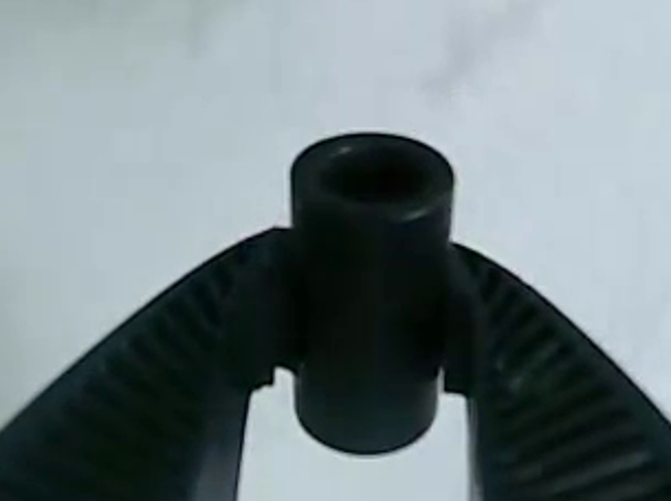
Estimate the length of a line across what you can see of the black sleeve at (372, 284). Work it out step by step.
Actual span ≈ 4.4 cm
Opposite edges: (372, 135), (372, 453)
Span in pixels = 453 - 135 = 318 px
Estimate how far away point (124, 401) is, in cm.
10.1
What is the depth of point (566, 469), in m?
0.091
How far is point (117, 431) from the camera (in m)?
0.096
